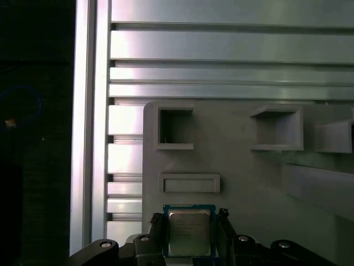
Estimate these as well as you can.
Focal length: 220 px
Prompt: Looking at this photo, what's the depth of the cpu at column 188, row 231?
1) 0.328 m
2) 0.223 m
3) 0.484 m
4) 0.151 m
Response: 4)

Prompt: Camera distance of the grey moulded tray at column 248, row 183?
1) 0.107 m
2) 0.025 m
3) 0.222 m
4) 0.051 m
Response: 3)

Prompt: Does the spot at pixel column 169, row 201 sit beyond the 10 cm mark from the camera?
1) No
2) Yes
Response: 2)

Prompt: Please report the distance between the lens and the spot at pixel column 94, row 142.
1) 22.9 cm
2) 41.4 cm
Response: 1)

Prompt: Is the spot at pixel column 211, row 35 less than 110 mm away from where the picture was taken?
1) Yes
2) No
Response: 2)

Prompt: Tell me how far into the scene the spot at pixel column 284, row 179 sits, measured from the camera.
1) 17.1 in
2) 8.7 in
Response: 2)

